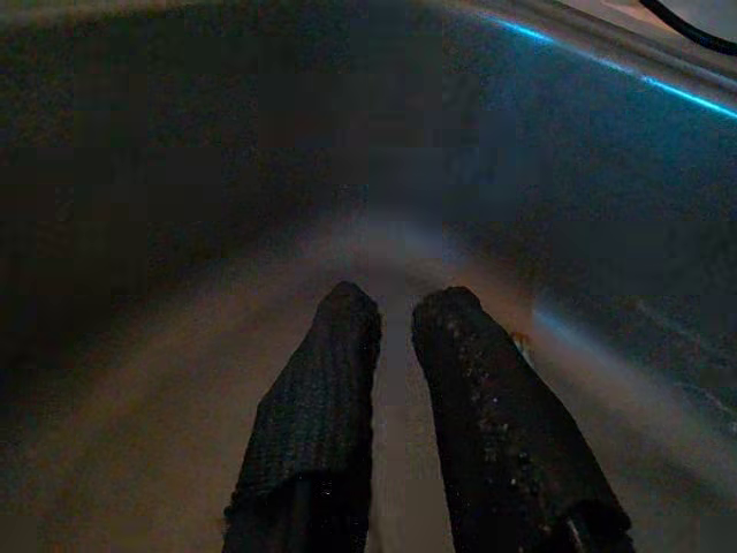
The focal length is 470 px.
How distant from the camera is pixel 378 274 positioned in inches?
12.53

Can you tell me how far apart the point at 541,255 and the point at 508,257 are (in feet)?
0.075

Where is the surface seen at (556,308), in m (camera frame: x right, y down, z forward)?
(0.127, 0.025, 0.308)

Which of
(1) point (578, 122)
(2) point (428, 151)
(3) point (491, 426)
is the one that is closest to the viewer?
(3) point (491, 426)

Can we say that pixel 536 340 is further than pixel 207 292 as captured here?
Yes

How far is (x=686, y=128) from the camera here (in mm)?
222

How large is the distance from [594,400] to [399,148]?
20.5 cm

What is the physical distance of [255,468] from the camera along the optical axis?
2.37 inches

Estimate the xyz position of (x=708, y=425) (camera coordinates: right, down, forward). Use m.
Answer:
(0.206, 0.093, 0.275)

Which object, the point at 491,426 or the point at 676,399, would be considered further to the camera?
the point at 676,399

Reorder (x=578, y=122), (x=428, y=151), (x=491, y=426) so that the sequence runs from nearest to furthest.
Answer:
(x=491, y=426), (x=578, y=122), (x=428, y=151)

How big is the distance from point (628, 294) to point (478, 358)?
0.249 m

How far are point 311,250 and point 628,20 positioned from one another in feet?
0.782

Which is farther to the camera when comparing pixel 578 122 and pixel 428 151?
pixel 428 151

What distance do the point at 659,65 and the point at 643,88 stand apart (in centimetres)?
1.6

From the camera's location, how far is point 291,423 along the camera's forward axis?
63 millimetres

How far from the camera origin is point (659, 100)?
0.224 metres

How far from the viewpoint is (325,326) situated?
0.082 m

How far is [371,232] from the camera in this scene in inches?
12.58

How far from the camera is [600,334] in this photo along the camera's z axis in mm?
297

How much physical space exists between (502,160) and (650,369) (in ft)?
0.527

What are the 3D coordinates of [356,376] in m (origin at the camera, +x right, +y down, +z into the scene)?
(-0.002, 0.016, 0.071)

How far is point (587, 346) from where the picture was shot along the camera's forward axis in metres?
0.303
